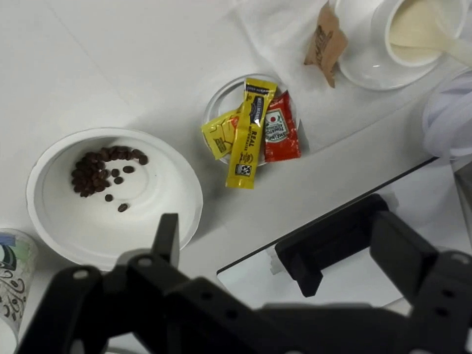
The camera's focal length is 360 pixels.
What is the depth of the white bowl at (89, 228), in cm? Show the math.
Physical span ≈ 15.2 cm
Opposite edges: (31, 220), (193, 170)
Span in the image = √((193 − 31)² + (220 − 170)²) = 170 px
Depth = focal length × physical span ÷ span in the image = 360 × 15.2 ÷ 170 = 32.2 cm
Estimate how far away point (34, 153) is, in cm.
34.8
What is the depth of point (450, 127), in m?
0.349
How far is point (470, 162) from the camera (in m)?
0.411
